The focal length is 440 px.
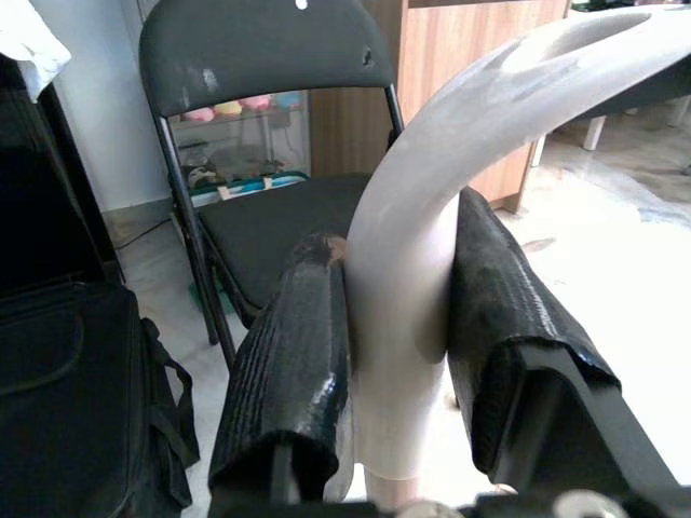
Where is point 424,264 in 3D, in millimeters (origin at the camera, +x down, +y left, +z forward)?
(2, -12, 68)

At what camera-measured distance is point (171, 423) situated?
0.761 metres

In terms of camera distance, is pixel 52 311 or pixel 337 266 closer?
pixel 337 266

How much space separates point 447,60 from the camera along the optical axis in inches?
41.26

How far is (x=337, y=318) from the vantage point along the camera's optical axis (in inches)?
2.45

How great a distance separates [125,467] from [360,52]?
0.742m

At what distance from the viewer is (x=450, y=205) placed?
0.064 metres

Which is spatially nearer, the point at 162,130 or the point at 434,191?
the point at 434,191

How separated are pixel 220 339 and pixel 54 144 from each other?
504 millimetres

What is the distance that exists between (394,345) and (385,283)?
0.043 ft

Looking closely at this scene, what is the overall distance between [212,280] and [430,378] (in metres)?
0.637

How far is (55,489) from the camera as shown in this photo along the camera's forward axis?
489 millimetres

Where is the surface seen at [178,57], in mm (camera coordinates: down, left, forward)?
(-283, 244, 623)

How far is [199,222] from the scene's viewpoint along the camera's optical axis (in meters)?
0.679

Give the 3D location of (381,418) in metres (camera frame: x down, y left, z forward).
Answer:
(0.035, -0.007, 0.091)

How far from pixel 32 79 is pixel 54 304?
38.4 centimetres

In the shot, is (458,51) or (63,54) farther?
(458,51)

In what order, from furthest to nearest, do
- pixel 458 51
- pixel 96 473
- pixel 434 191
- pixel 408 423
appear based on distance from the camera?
pixel 458 51 → pixel 96 473 → pixel 408 423 → pixel 434 191

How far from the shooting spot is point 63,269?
0.883 metres

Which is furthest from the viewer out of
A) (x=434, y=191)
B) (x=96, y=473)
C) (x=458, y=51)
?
(x=458, y=51)

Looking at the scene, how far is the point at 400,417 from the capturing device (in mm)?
90

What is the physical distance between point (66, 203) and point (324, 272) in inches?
36.68

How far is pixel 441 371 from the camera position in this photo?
82 mm
